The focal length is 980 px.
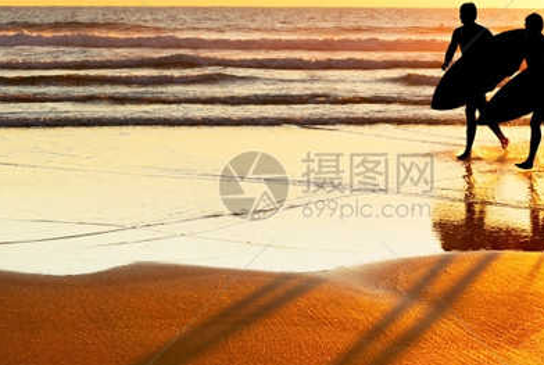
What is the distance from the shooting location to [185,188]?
360 inches

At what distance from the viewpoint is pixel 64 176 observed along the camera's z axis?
31.9ft

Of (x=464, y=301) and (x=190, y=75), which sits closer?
(x=464, y=301)

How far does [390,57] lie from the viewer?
31.4 m

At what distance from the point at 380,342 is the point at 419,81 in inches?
735

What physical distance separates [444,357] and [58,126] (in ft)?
35.8

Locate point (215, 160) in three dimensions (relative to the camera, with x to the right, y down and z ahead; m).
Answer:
(-0.62, -0.25, 11.01)

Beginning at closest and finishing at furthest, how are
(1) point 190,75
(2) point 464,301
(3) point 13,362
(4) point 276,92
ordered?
(3) point 13,362, (2) point 464,301, (4) point 276,92, (1) point 190,75

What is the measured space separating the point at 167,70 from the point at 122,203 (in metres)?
17.4

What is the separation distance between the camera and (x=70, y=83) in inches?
831

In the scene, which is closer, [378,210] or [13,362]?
[13,362]

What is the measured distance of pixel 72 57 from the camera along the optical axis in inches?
1152

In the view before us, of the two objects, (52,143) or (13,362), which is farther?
(52,143)

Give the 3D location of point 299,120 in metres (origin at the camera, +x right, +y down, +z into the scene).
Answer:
(0.43, -0.98, 15.42)

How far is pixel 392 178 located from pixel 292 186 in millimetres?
1141

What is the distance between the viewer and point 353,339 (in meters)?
4.50

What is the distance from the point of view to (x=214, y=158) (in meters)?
11.1

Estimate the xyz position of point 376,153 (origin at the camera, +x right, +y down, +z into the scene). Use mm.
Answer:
(1256, -349, 11692)

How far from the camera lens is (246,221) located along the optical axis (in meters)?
7.61

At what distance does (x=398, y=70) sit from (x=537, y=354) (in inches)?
890

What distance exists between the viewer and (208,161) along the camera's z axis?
10894 millimetres

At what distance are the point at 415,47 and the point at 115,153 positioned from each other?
25.7 metres

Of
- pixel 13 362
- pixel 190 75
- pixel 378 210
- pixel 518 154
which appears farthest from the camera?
pixel 190 75
